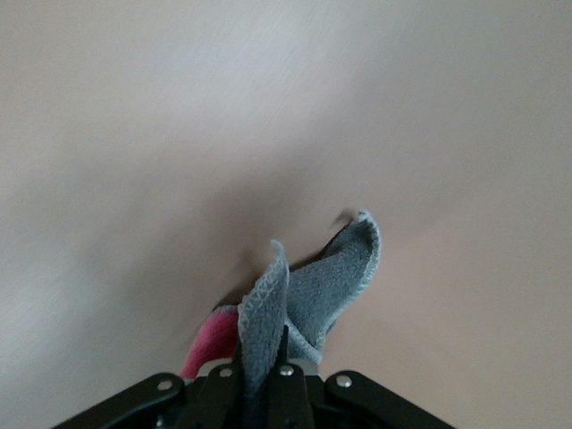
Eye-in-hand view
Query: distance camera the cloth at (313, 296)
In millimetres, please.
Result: Approx. 163 mm.
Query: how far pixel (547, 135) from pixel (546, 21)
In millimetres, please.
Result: Approx. 56 mm.
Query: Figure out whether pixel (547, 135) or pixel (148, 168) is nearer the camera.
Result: Pixel (148, 168).
